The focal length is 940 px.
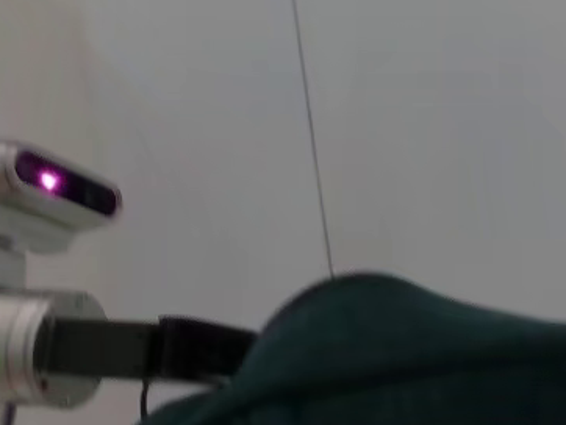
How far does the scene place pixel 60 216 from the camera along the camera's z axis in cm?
37.7

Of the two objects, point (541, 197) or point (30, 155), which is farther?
point (541, 197)

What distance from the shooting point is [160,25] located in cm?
86.4

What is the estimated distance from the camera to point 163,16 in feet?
2.820

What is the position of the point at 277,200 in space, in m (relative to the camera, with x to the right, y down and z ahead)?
(-0.005, -0.010, 0.780)

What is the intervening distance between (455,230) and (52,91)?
50.4 centimetres

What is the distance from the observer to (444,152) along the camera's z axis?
0.666 m

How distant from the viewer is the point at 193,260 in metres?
0.857

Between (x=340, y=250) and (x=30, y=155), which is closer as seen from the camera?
(x=30, y=155)

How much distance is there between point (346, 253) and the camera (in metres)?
0.734

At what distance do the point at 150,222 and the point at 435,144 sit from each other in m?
0.328

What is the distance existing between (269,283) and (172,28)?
0.249 metres

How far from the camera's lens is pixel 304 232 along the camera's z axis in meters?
0.763

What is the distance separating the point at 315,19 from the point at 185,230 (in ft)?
0.778

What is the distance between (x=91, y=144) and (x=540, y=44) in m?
0.494

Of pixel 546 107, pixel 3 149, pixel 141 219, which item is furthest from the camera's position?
pixel 141 219

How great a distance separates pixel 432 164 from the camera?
2.212 feet

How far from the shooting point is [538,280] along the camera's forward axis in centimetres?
62.5

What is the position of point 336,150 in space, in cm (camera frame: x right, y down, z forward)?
(4.2, -4.8, 73.3)

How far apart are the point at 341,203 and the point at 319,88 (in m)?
0.092

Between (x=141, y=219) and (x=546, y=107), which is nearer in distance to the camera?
(x=546, y=107)

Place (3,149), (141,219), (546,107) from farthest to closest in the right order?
(141,219) → (546,107) → (3,149)

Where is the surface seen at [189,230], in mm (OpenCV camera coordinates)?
(-84, 16, 856)
